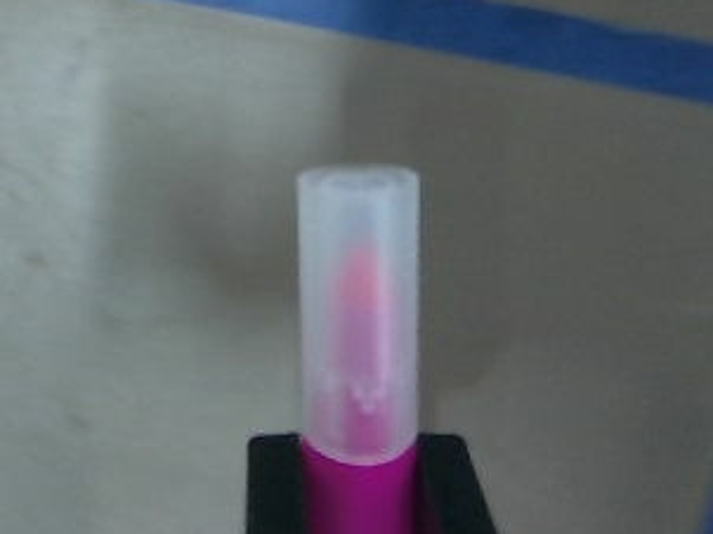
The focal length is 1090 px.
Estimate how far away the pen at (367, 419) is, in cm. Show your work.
Actual size ≈ 1.4 cm
Edge pixels: (305, 419), (416, 419)
Apparent size = 416 − 305 = 111 px
Distance from the camera = focal length × actual size / apparent size = 1090 × 1.4 / 111 = 13.7 cm
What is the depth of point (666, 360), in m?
0.192
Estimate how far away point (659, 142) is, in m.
0.184
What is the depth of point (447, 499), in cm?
13.7
